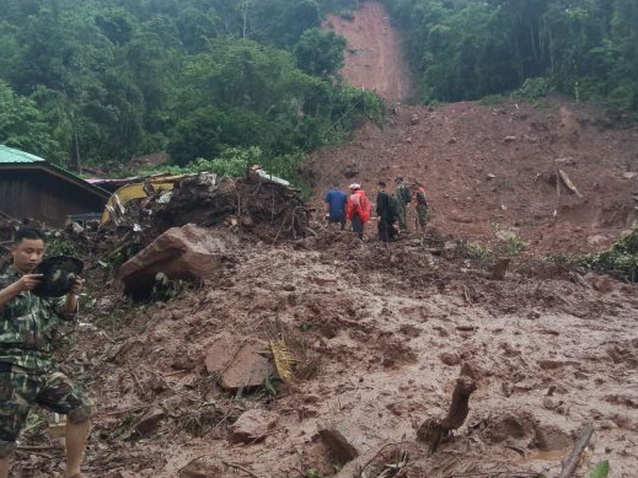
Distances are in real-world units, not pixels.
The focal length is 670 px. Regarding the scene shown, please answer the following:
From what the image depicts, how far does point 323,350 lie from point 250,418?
47.6 inches

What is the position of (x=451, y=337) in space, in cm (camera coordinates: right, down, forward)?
(116, 85, 588)

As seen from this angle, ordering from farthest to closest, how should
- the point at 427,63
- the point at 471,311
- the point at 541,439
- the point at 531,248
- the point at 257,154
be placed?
the point at 427,63
the point at 257,154
the point at 531,248
the point at 471,311
the point at 541,439

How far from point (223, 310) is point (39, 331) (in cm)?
306

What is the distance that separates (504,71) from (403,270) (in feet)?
87.7

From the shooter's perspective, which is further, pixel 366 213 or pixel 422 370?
pixel 366 213

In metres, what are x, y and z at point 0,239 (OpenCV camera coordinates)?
(-4.90, 0.00, 10.41)

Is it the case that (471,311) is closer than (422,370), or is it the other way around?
(422,370)

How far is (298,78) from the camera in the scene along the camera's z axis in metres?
27.0

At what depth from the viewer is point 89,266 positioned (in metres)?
9.07

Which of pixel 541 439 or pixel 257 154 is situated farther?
pixel 257 154

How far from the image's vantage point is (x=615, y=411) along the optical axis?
4.20 meters

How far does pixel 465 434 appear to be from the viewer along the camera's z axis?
372 cm

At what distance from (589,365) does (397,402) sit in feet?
6.02

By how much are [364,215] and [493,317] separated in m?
4.95

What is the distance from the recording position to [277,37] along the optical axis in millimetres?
47695

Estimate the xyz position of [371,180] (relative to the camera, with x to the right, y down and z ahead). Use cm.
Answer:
(186, -208, 2353)

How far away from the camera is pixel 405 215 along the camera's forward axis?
1317 cm

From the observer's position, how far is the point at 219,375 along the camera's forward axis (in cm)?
528

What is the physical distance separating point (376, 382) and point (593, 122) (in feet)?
77.9

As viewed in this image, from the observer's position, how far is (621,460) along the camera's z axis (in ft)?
11.2

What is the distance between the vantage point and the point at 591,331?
650 centimetres

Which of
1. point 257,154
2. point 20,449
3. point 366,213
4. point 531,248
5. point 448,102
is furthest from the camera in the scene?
point 448,102
